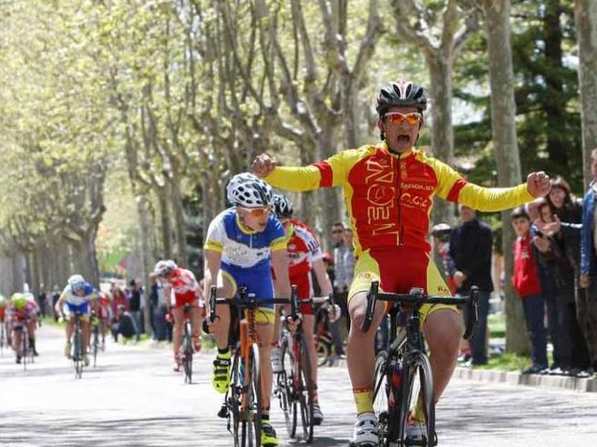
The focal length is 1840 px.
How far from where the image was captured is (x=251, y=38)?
3955cm

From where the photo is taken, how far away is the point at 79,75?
53105 millimetres

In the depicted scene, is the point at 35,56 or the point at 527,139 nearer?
the point at 527,139

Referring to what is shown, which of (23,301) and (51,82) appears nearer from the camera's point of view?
(23,301)

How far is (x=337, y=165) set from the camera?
10029 millimetres

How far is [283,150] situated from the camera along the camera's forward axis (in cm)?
6433

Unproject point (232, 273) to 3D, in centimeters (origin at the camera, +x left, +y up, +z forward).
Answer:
(46, -35, 1297)

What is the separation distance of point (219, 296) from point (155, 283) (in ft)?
122

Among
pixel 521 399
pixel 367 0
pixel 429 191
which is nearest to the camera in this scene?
pixel 429 191

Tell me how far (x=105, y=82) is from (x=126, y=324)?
8.59m

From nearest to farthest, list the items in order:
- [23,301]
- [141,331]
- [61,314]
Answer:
1. [61,314]
2. [23,301]
3. [141,331]

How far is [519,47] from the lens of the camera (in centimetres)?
3463

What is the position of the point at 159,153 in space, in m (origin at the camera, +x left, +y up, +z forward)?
(3.82, 1.94, 50.82)

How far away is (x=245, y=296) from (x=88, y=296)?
789 inches

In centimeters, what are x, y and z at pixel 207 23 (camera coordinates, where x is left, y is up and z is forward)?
(208, 458, 4229)

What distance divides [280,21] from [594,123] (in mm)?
26356

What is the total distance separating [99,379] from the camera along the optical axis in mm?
27785

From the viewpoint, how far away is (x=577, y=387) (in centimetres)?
1914

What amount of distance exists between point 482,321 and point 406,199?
1312cm

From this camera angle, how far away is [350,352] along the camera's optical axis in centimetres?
972

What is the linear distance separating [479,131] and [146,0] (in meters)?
12.5

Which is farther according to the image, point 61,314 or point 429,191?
point 61,314

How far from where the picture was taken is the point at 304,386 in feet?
45.7
